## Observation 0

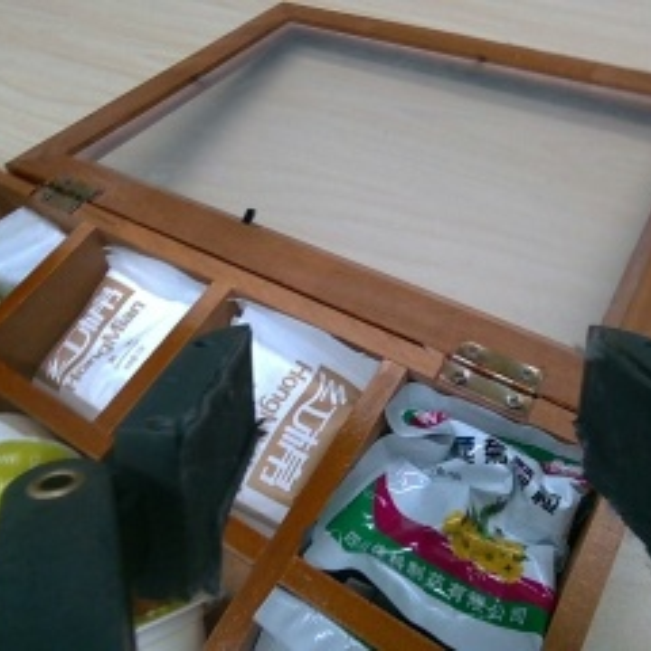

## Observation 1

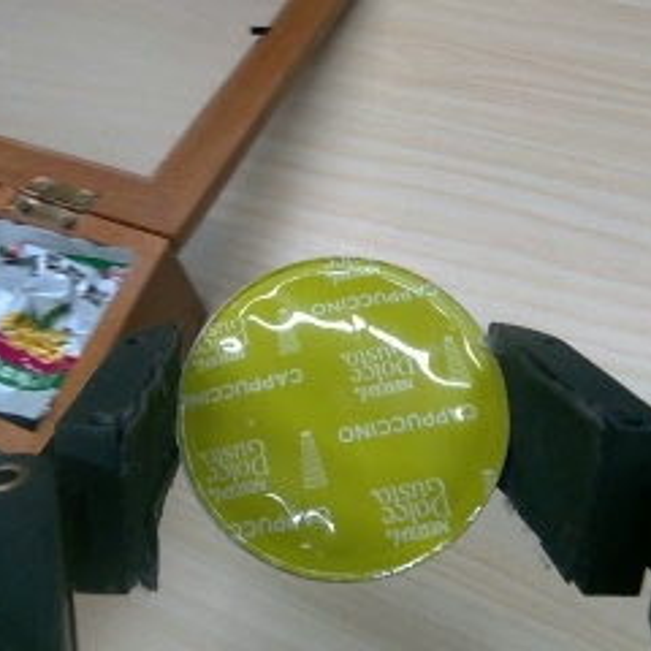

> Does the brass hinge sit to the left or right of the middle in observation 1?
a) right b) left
b
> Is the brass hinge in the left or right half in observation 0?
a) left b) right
b
